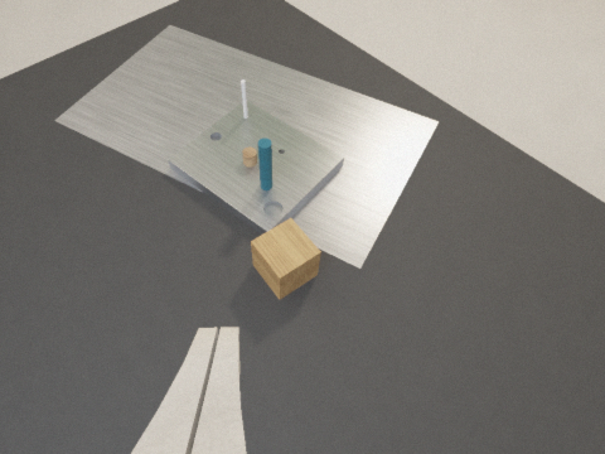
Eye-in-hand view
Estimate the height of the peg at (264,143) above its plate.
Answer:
63 mm.
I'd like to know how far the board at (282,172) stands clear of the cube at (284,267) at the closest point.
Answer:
14 mm.
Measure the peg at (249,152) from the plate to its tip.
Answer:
15 mm.
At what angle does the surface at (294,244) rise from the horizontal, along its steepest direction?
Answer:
0 degrees.
